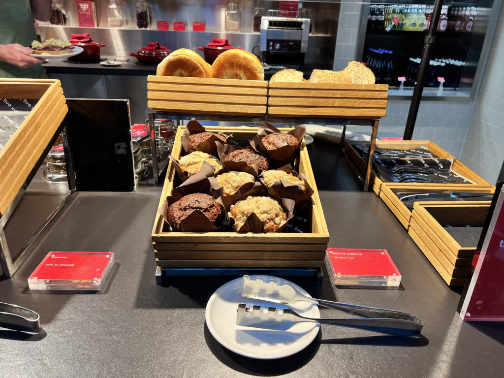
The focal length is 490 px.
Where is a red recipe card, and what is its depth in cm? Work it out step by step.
Position in the image: (71, 271)
Edges: (28, 278), (112, 263)
Apparent size = sqrt((112 - 28)**2 + (278 - 263)**2) = 85 px
Real size ~ 14.0 cm
Depth = focal length * real size / apparent size = 490 * 14.0 / 85 = 80.7 cm
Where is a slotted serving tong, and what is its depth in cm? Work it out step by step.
Position in the image: (292, 316)
Edges: (239, 304), (422, 326)
Apparent size = sqrt((422 - 239)**2 + (326 - 304)**2) = 184 px
Real size ~ 26.9 cm
Depth = focal length * real size / apparent size = 490 * 26.9 / 184 = 71.6 cm
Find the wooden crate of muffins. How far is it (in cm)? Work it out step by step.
Position in the image: (239, 201)
Edges: (161, 198), (319, 204)
Apparent size = sqrt((319 - 161)**2 + (204 - 198)**2) = 158 px
Real size ~ 26.9 cm
Depth = focal length * real size / apparent size = 490 * 26.9 / 158 = 83.4 cm
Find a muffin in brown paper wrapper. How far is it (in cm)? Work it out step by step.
Position in the image: (253, 217)
Edges: (226, 213), (292, 215)
Apparent size = sqrt((292 - 226)**2 + (215 - 213)**2) = 66 px
Real size ~ 10.6 cm
Depth = focal length * real size / apparent size = 490 * 10.6 / 66 = 78.7 cm
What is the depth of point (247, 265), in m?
0.793
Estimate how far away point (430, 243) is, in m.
0.873
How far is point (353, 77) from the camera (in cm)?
110.3
